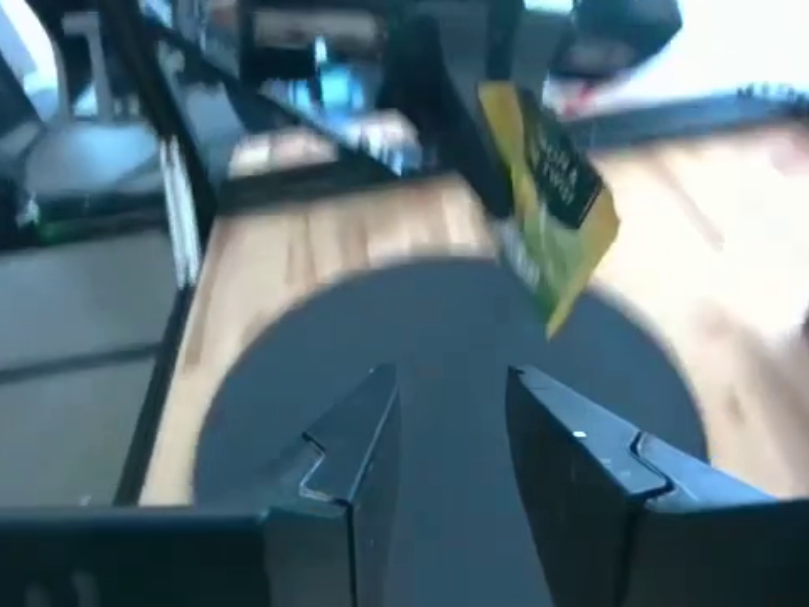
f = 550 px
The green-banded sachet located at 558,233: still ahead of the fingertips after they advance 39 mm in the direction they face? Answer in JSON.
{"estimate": true}
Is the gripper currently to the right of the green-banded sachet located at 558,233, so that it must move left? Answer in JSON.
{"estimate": false}
